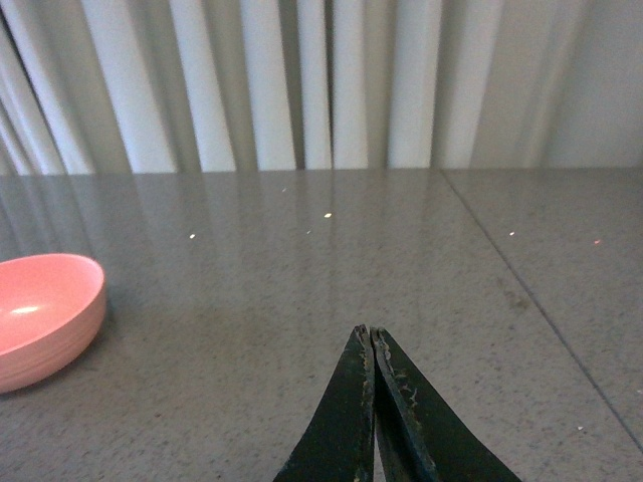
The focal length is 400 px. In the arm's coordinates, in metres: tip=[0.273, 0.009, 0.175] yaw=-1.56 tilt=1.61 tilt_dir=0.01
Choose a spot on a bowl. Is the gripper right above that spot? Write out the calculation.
Bowl: at (52, 293)
Going straight down, the gripper lands: below the picture
Gap right in the picture: about -0.264 m
Gap up in the picture: about 0.227 m
Picture right, in the arm's axes = (cos(yaw), sin(yaw)) = (cos(-1.56), sin(-1.56)) = (0.011, -1.000)
Picture up, in the arm's axes = (-sin(yaw), cos(yaw)) = (1.000, 0.011)
Move = gap right * picture right + gap up * picture up = -0.264 * (0.011, -1.000) + 0.227 * (1.000, 0.011) = (0.224, 0.266) m
New position = tip + move = (0.273, 0.009) + (0.224, 0.266) = (0.497, 0.275) m
Distance to move = sqrt(0.224^2 + 0.266^2) = 0.348 m
Lined up (within 0.02 m)? 0.348 >= 0.02, so no
